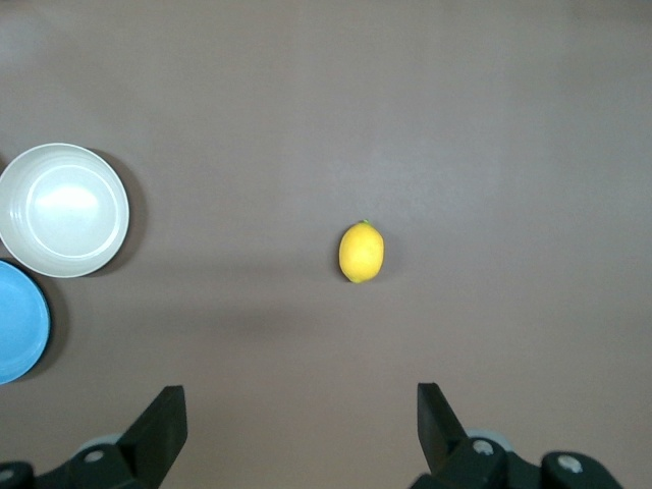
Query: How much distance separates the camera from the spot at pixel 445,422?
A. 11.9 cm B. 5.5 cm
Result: A
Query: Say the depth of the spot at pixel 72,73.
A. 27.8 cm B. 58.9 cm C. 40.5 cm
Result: B
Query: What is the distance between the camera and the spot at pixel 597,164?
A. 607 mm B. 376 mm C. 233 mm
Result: A
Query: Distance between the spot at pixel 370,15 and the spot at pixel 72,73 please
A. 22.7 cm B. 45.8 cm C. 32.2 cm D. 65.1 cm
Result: B
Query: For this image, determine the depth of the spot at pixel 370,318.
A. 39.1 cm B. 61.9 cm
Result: B
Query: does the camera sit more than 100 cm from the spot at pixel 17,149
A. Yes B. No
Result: B
